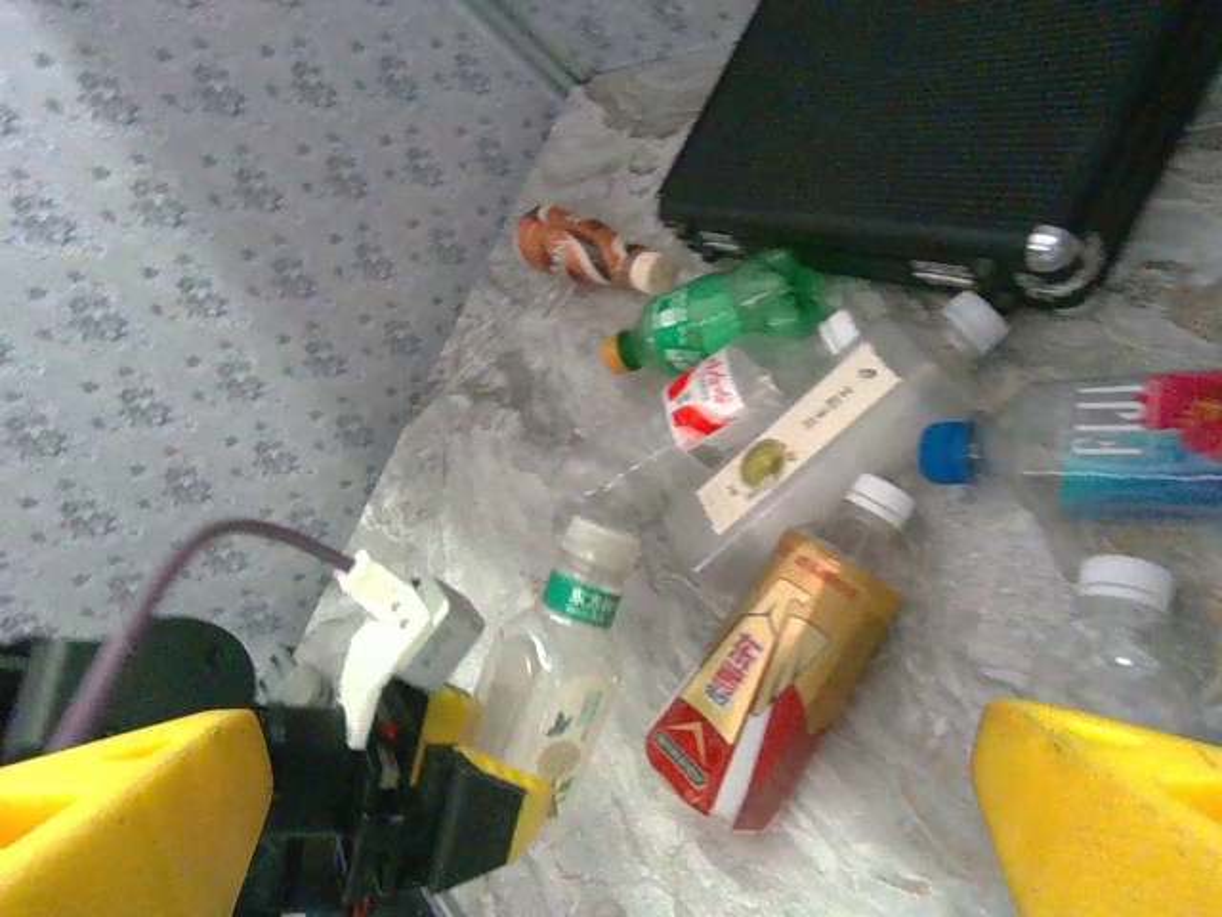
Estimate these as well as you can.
- Would the blue cap make it through a 0.054 metres-wide passage?
= Yes.
- Which one's nearer, the orange-tinted bottle or the blue cap?
= blue cap
